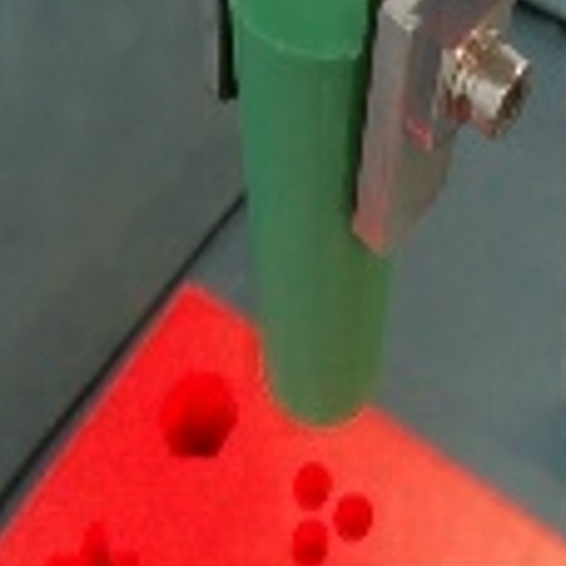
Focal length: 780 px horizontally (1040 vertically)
Q1. Pixel (419,181) — depth?
A1. 5.2 inches

Q2. What's the range from the camera to pixel (523,399)?
A2. 16.0 inches

Q3. Which of these is closer to the viewer: pixel (399,141) or pixel (563,498)?
A3. pixel (399,141)

Q4. Please compare pixel (171,369) and pixel (275,350) and say which is nearer to the camera.
A4. pixel (275,350)

Q5. How much distance separates the camera from pixel (42,449)?
A5. 15.5 inches

Q6. What's the as-the-crow-flies distance from pixel (419,181) to pixel (42,449)?
A6. 12.2 inches

